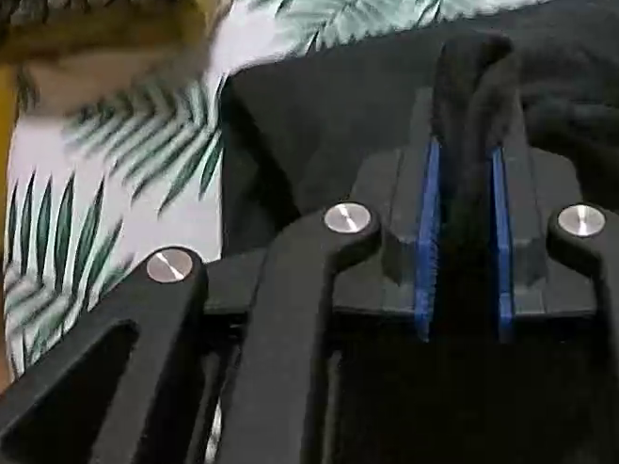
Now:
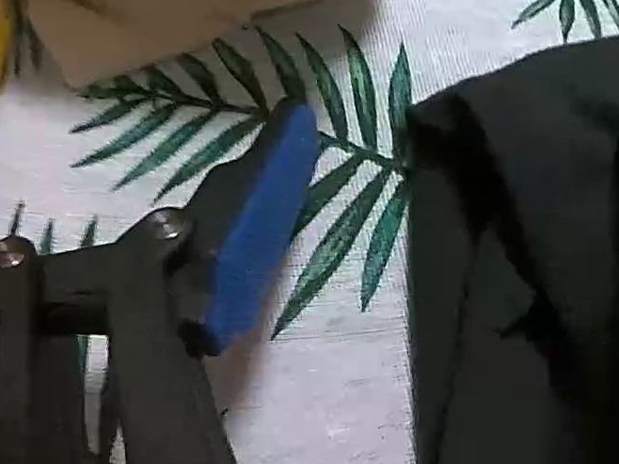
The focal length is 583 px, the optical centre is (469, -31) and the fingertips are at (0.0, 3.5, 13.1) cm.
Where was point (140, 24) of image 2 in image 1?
[91, 76]
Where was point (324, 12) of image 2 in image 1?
[181, 62]
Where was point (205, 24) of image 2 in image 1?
[125, 73]
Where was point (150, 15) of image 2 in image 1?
[96, 71]
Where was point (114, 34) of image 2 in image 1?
[77, 84]
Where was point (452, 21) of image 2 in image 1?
[249, 61]
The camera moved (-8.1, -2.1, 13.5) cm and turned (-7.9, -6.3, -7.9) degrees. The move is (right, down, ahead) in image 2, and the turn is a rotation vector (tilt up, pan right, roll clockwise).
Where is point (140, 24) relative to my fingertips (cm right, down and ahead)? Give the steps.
Match in image 1: (91, 76)
Lens distortion: too large to triangulate
Depth by eye ≈ 13.9 cm
Right of the camera ≈ -8.9 cm
Down from the camera ≈ 1.5 cm
From the fingertips = (right, down, depth) - fingertips = (-8.9, 1.5, 13.9) - (0.0, 3.5, 13.1) = (-8.9, -2.0, 0.8) cm
Is that point where the fingertips would close? no
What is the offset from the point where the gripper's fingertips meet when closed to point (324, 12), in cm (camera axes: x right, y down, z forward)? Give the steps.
Match in image 1: (181, 62)
Lens distortion: too large to triangulate
Depth by eye ≈ 16.1 cm
Right of the camera = (x - centre x) · depth / focal length = (324 - 469) · 16.1 / 583 = -4.0 cm
Down from the camera = (y - centre y) · depth / focal length = (12 - (-31)) · 16.1 / 583 = 1.2 cm
From the fingertips = (right, down, depth) - fingertips = (-4.0, 1.2, 16.1) - (0.0, 3.5, 13.1) = (-4.0, -2.3, 3.0) cm
Is that point where the fingertips would close? no
